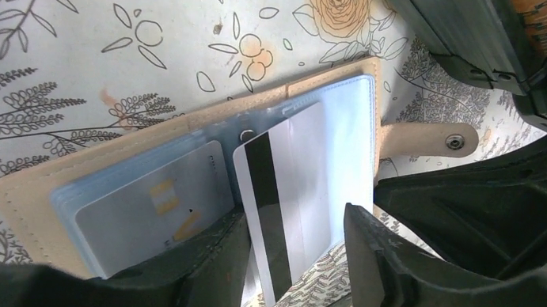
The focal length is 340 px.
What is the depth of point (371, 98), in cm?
17.1
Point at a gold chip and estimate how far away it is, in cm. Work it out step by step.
Location: (163, 197)
Opposite edges: (159, 183), (170, 210)
Size in pixels = √((170 − 159)² + (210 − 183)²) = 29 px
Real size ≈ 1.0 cm
Distance from the camera = focal length × real size / size in pixels = 340 × 1.0 / 29 = 11.7 cm
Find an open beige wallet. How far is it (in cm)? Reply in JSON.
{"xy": [30, 190], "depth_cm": 10.0}
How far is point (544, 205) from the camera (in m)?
0.158
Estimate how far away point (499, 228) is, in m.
0.173
